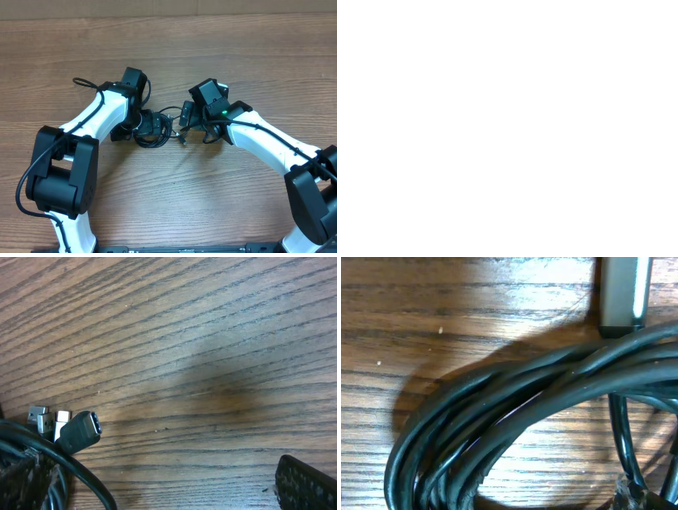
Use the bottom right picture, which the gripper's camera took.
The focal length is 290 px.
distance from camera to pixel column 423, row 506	8.6 cm
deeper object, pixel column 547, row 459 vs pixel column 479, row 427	pixel column 547, row 459
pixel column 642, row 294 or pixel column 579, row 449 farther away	pixel column 579, row 449
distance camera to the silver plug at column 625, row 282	7.4 cm
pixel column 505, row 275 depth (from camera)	7.4 cm
